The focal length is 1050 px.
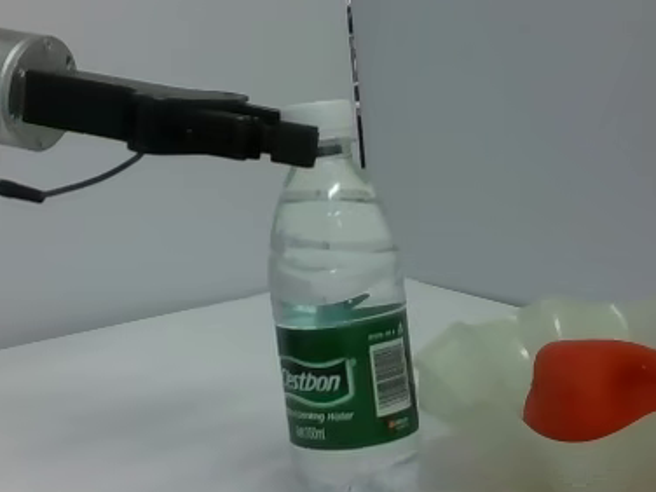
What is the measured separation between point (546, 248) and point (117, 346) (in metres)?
0.34

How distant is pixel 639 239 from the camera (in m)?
0.72

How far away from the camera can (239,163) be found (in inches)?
37.74

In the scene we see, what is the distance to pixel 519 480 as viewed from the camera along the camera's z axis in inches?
18.50

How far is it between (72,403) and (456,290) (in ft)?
1.18

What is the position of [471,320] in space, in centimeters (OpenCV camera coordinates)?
(11.1, 5.7, 81.6)

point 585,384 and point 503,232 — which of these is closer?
point 585,384

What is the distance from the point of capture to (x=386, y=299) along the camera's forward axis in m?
0.48

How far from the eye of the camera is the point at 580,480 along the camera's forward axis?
0.44 metres

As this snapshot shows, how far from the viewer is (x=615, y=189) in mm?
736

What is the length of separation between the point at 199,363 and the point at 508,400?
0.915 ft

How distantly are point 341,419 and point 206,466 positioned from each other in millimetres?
120

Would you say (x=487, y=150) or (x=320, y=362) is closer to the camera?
(x=320, y=362)

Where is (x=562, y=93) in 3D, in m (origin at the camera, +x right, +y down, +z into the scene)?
(0.169, -0.110, 0.763)

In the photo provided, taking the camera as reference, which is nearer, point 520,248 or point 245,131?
point 245,131

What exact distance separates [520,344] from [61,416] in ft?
0.97

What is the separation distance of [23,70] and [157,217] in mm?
450

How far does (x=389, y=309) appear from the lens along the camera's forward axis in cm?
48.4

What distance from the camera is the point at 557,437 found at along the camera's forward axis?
482 millimetres

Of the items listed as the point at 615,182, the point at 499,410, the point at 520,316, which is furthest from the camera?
the point at 615,182

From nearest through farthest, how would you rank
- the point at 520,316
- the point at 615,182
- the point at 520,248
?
the point at 520,316
the point at 615,182
the point at 520,248

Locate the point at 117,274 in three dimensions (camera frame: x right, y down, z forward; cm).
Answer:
(-18.4, 2.5, 92.2)

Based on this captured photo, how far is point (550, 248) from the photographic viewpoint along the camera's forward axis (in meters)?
0.81
